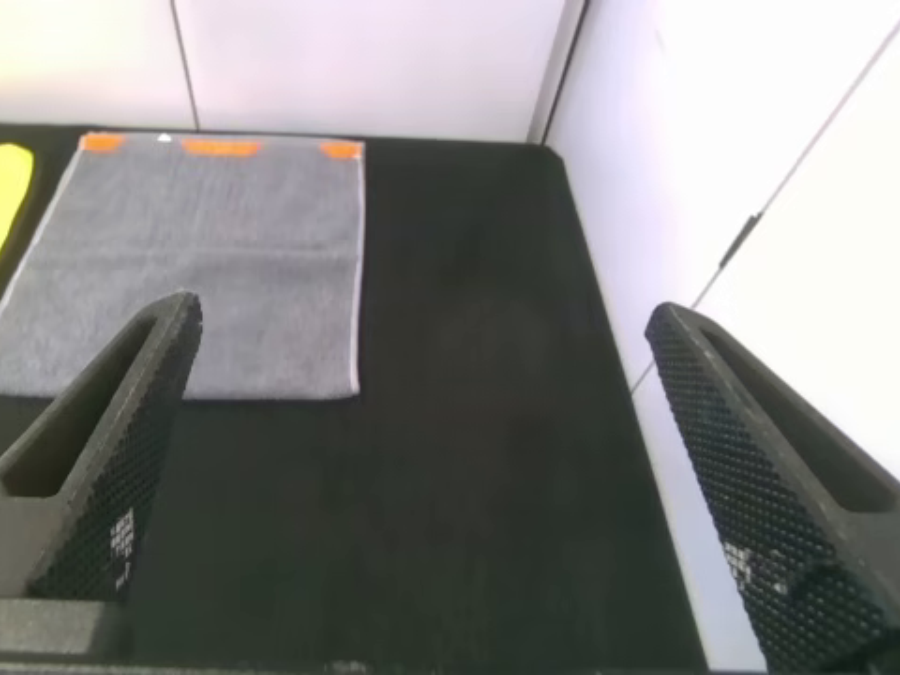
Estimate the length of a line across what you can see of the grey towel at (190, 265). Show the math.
True size ~ 32.7 cm
Edge pixels: (21, 263), (361, 269)
Size in the image = sqrt((361 - 21)**2 + (269 - 263)**2) = 340 px
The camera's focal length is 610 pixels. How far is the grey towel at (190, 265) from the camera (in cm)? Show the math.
Distance from the camera = focal length * true size / size in the image = 610 * 32.7 / 340 = 58.7 cm
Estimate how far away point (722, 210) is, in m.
0.40
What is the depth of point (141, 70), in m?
0.68
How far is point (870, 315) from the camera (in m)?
0.29
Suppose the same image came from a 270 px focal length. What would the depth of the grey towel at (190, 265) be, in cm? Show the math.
Distance from the camera = focal length * true size / size in the image = 270 * 32.7 / 340 = 26.0 cm
